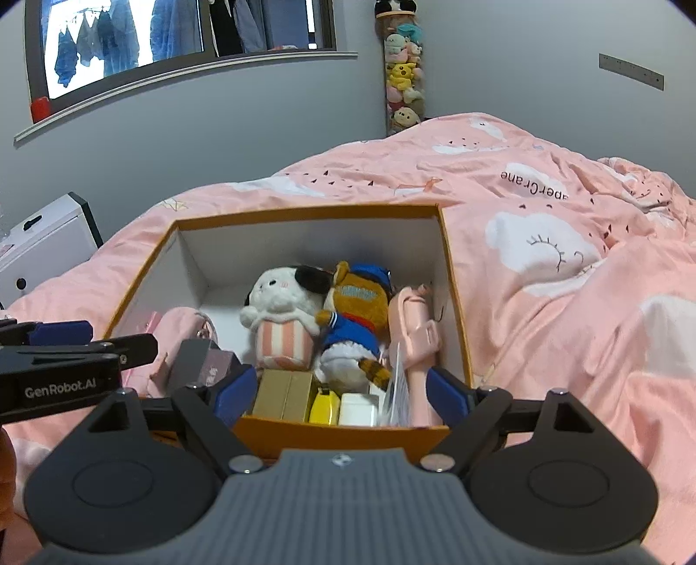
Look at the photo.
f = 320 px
closest between pixel [208, 224] and pixel [453, 304]: pixel [453, 304]
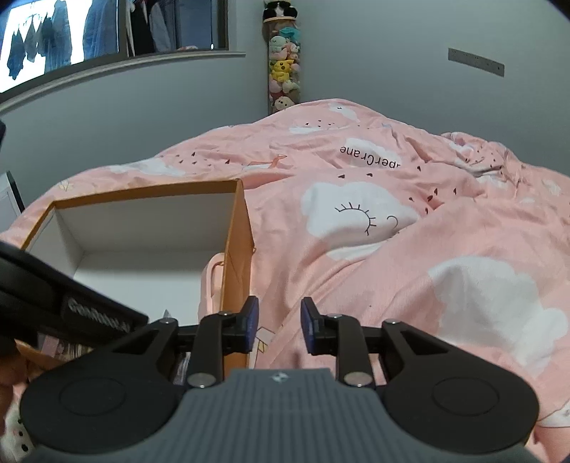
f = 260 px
closest between pixel [338, 178] and pixel [297, 114]: pixel [338, 178]
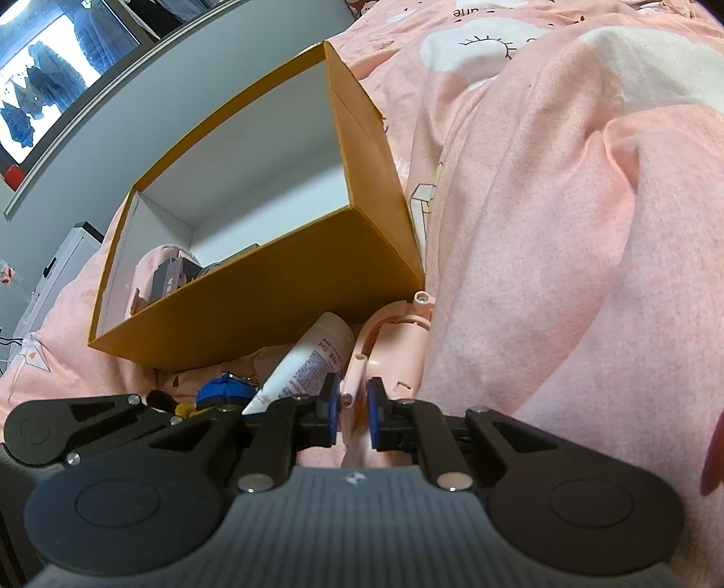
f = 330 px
closest between pixel [303, 74] and pixel [530, 58]: pixel [530, 58]
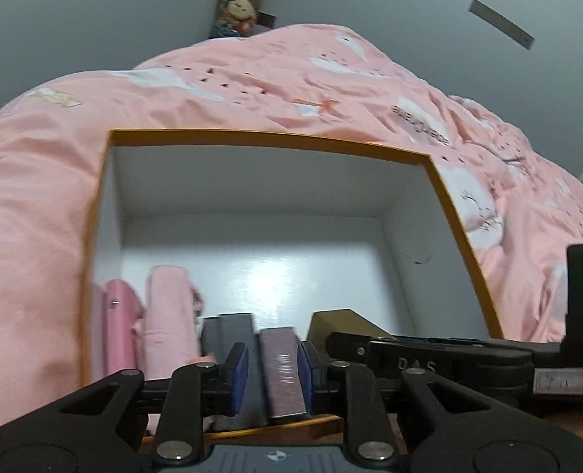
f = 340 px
closest between pixel [1, 140] and pixel [12, 285]: pixel [12, 285]
